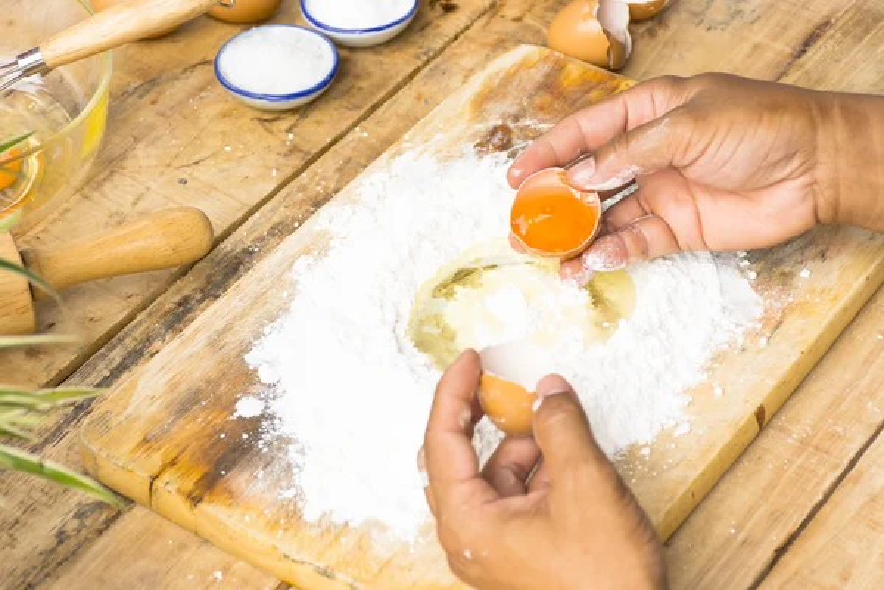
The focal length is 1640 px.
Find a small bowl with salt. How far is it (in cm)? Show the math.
Pixel: (277, 67)
Endpoints: (215, 70), (338, 62)
Span in the image = sqrt((338 - 215)^2 + (70 - 62)^2) = 123 px
Physical span: about 7.5 cm
Depth = focal length * physical span / span in the image = 1640 * 7.5 / 123 = 100.0 cm
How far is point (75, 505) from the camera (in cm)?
82.6
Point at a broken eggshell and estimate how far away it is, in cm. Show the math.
Pixel: (554, 216)
Endpoints: (516, 191), (593, 241)
Span in the image = sqrt((593 - 516)^2 + (241 - 191)^2) = 92 px
Physical span: about 4.9 cm
Depth = focal length * physical span / span in the image = 1640 * 4.9 / 92 = 87.3 cm
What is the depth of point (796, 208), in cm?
86.4
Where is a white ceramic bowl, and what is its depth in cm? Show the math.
Pixel: (280, 98)
Endpoints: (221, 84), (339, 61)
Span in the image = sqrt((339 - 221)^2 + (84 - 61)^2) = 120 px
Physical span: about 7.2 cm
Depth = focal length * physical span / span in the image = 1640 * 7.2 / 120 = 98.4 cm
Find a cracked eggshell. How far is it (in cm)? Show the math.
Pixel: (511, 384)
Endpoints: (506, 432), (516, 341)
Span in the image = sqrt((516 - 506)^2 + (432 - 341)^2) = 92 px
Physical span: about 4.3 cm
Depth = focal length * physical span / span in the image = 1640 * 4.3 / 92 = 76.7 cm
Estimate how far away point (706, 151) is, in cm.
83.8
